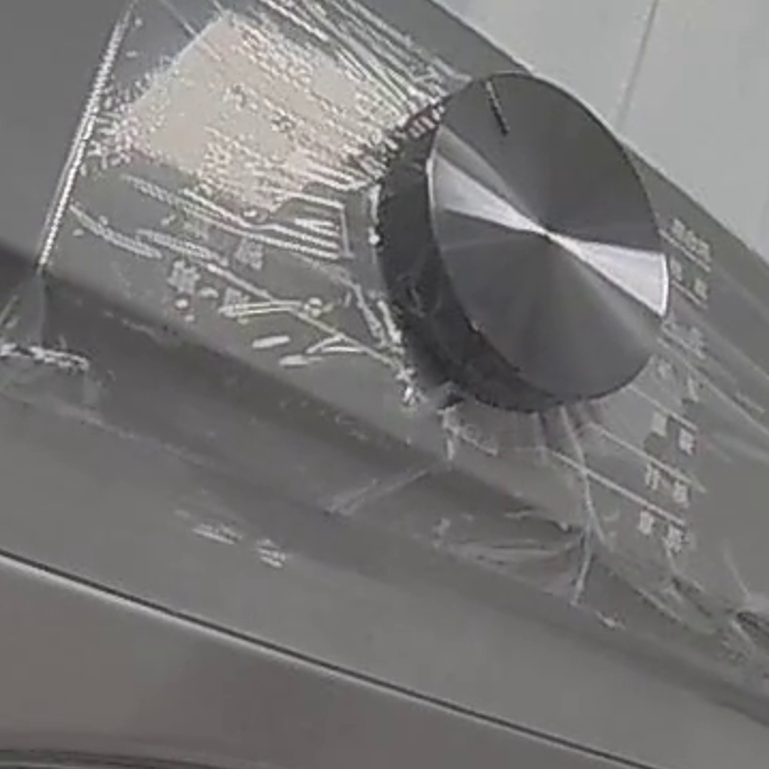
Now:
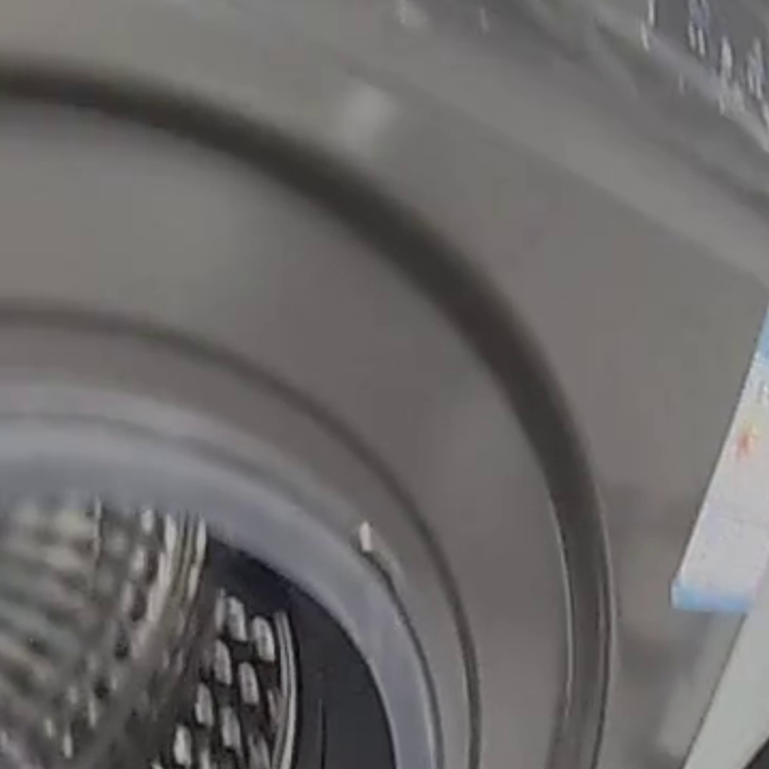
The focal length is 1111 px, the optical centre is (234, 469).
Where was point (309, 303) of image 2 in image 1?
out of view
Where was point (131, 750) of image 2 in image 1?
out of view
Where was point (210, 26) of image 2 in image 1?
[283, 674]
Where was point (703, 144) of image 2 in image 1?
out of view
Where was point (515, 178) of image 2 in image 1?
out of view
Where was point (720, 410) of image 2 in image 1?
out of view
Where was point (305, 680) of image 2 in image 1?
out of view
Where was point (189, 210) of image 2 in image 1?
out of view
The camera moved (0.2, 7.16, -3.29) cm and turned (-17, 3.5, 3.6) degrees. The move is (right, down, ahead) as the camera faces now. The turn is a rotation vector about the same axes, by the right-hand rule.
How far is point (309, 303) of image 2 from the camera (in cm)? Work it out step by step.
Same point in image 1: out of view, so can't triangulate
Estimated depth ≈ 27.2 cm
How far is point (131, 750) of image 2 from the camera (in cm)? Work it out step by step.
Same point in image 1: out of view, so can't triangulate
Estimated depth ≈ 49.7 cm
